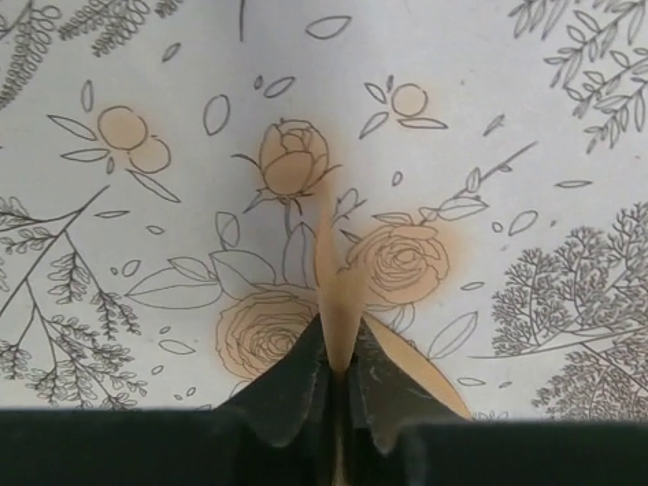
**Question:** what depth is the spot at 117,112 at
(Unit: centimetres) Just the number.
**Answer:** 11.9

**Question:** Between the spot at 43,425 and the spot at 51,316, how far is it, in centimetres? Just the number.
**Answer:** 12.8

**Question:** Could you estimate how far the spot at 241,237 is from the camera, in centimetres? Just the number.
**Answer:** 13.6

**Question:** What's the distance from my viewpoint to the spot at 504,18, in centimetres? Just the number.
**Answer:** 10.8

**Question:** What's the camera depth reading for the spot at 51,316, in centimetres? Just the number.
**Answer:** 14.9

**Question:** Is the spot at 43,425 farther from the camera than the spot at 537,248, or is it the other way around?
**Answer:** spot at 537,248

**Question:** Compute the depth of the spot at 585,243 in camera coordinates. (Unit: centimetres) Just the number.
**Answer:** 13.7

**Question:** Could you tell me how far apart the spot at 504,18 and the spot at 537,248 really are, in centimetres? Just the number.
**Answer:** 5.9

